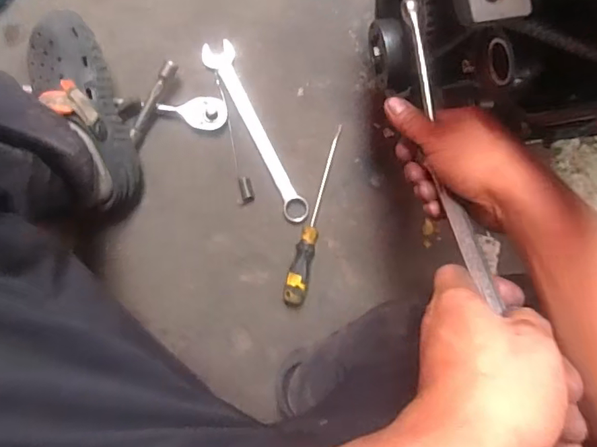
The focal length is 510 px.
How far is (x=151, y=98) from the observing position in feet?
2.249

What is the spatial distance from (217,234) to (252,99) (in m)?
0.199

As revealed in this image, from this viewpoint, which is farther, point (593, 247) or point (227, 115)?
point (227, 115)

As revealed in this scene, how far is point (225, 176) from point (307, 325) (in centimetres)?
23.3

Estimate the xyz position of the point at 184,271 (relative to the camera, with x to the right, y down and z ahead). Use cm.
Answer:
(-16.3, 6.4, 71.7)

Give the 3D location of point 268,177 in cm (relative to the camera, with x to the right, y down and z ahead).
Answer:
(-4.5, -6.8, 72.2)

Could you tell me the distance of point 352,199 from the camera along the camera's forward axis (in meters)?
0.736

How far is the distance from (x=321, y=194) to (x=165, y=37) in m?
0.329

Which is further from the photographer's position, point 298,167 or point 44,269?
point 298,167

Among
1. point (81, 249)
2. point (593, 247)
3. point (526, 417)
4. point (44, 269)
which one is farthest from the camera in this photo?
point (81, 249)

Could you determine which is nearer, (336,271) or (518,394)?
(518,394)

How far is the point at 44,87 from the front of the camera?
627 mm

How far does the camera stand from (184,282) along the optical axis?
717 millimetres

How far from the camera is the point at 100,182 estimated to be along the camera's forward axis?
0.628 m

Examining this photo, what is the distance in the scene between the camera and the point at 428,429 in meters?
0.259

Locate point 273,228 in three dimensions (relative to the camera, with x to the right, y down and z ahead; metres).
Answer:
(-0.039, 0.003, 0.726)

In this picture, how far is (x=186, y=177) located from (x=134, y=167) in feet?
0.252

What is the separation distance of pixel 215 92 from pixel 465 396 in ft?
1.823

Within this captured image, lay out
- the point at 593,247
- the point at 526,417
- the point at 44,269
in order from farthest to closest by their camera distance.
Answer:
the point at 44,269 > the point at 593,247 > the point at 526,417

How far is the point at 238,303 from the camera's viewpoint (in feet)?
2.385

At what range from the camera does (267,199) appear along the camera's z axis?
724mm

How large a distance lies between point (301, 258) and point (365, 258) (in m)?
0.092

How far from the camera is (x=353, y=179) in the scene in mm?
734
